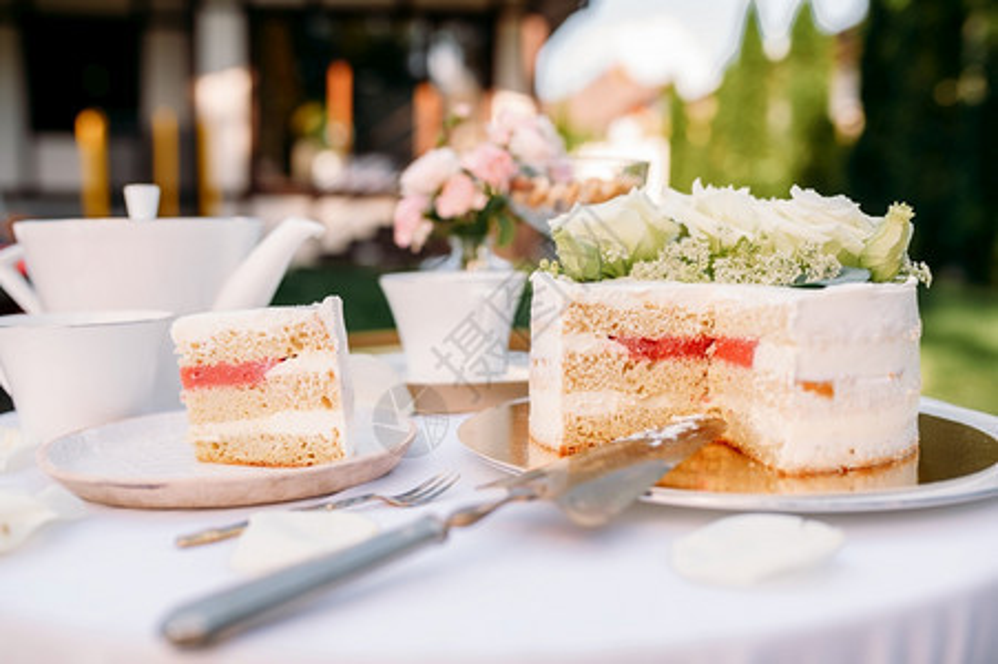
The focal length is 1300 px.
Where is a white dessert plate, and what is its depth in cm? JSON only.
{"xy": [193, 483], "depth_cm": 51.9}
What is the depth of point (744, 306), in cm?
63.8
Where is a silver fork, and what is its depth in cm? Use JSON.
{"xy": [330, 505], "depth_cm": 52.5}
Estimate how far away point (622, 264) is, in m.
0.676
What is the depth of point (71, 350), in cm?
61.5
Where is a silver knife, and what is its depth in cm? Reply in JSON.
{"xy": [554, 483], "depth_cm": 51.3}
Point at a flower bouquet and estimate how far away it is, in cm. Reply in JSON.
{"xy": [476, 187], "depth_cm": 86.5}
